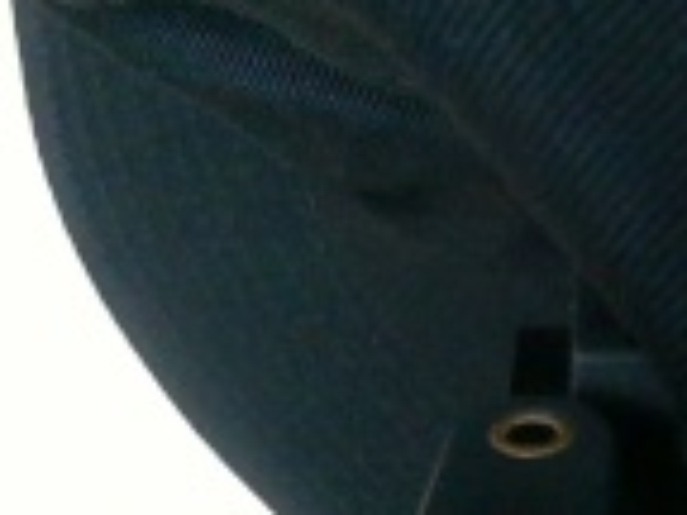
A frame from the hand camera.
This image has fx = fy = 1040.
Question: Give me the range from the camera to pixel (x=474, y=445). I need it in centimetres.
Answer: 7.7 cm

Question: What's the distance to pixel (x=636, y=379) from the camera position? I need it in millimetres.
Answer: 84 mm

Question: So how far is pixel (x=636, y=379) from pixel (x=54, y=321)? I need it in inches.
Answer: 7.3 in

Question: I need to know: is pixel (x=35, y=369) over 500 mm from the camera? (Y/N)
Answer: N

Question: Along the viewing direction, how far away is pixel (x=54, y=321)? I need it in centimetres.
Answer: 24.8 cm

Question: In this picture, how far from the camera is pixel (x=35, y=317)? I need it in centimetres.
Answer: 24.8 cm

